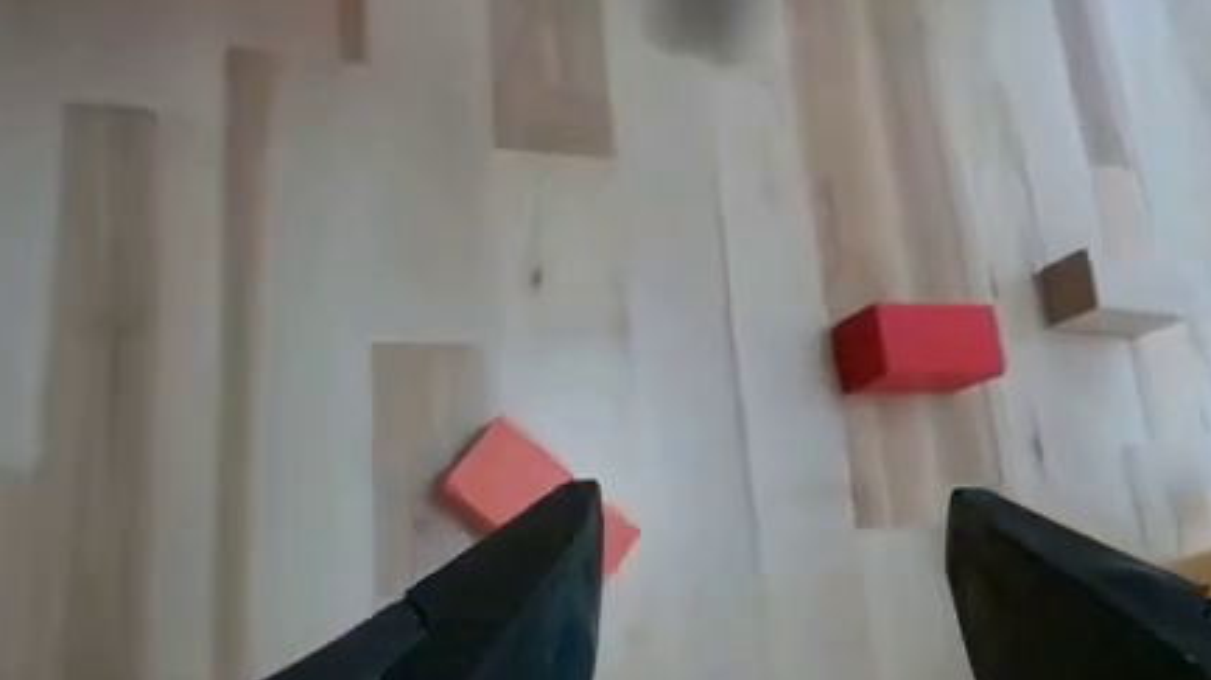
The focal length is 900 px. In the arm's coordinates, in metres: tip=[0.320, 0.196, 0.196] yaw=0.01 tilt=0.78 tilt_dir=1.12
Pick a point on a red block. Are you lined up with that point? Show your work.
Red block: at (913, 348)
Where the gripper would land if it went straight down: (477, 609)
Error right in the image ≈ 0.153 m
Error up in the image ≈ 0.099 m
Image right, in the arm's axes = (cos(yaw), sin(yaw)) = (cos(0.01), sin(0.01)) = (1.000, 0.010)
Image up, in the arm's axes = (-sin(yaw), cos(yaw)) = (-0.010, 1.000)
Move = error right · image right + error up · image up = 0.153 · (1.000, 0.010) + 0.099 · (-0.010, 1.000) = (0.152, 0.101) m
Target = tip + move = (0.320, 0.196) + (0.152, 0.101) = (0.472, 0.297) m
Distance to move = √(0.152² + 0.101²) = 0.182 m
Lined up (within 0.02 m)? 0.182 ≥ 0.02, so no
